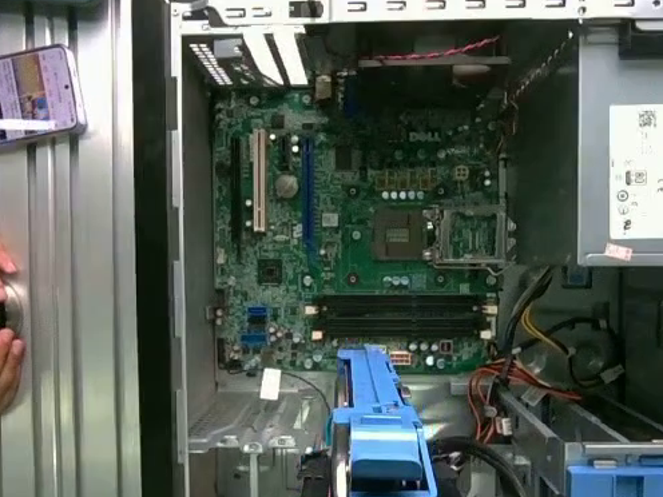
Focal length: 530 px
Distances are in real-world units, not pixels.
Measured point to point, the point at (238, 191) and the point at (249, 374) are 0.160 m apart.
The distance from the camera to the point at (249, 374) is 0.462 m.
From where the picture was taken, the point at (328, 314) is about 0.450 m away.
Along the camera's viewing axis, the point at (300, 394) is 0.439 m out.
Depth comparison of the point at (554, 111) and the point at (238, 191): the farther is the point at (238, 191).
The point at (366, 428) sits 0.143 m from the camera.
